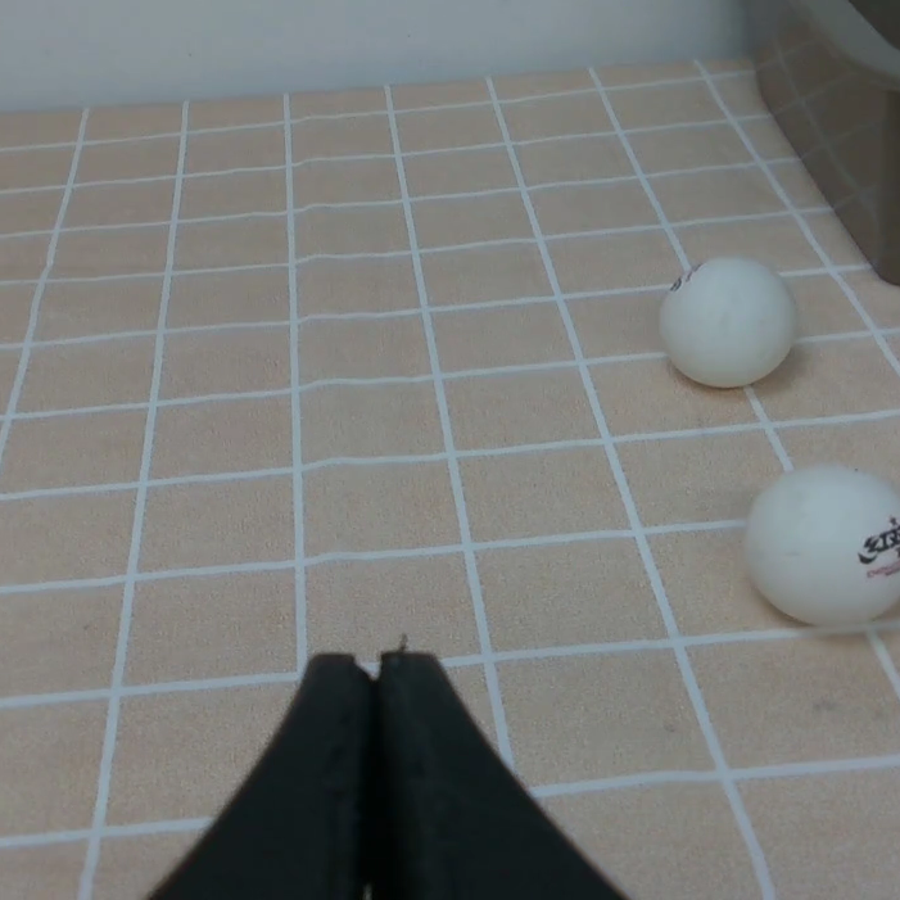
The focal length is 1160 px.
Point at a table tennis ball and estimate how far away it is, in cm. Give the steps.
Pixel: (833, 523)
Endpoints: (831, 465), (831, 624)
Size in pixels = 624 − 465 = 159 px
Physical size ≈ 3.8 cm
Depth = focal length × physical size / size in pixels = 1160 × 3.8 / 159 = 27.7 cm
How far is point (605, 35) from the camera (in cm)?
55.0
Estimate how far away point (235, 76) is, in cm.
56.2
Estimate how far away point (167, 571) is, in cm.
32.7
